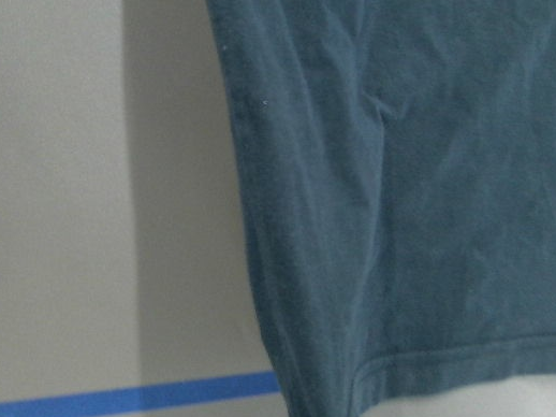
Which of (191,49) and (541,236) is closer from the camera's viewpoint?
(191,49)

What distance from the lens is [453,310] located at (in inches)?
9.55

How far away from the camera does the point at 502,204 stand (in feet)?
0.847

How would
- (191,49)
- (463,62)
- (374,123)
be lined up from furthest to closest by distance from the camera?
1. (463,62)
2. (374,123)
3. (191,49)

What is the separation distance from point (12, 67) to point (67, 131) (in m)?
0.029

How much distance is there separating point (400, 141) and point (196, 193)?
0.101 meters

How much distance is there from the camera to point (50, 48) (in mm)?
187

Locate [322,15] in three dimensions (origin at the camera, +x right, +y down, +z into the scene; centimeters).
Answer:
(1.9, -8.4, 21.7)

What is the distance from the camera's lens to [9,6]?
18.2 centimetres

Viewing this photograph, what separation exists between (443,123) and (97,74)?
0.526ft

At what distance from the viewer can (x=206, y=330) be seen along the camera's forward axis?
0.206 m

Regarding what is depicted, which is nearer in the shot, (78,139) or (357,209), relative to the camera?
(78,139)

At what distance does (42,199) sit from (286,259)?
0.093 m

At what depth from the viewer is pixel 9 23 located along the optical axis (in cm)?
18.2

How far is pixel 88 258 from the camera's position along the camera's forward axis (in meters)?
0.191

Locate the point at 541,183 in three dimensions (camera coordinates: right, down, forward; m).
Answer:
(0.144, -0.014, 0.269)

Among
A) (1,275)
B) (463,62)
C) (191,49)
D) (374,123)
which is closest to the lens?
(1,275)

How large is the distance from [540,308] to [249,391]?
164 mm

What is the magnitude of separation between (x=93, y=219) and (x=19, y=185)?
0.028m

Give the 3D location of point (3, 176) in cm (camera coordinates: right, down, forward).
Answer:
(-9.8, -1.1, 18.1)

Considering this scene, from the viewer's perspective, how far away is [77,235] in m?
0.190

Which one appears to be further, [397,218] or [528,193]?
[528,193]

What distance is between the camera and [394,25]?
0.774 ft
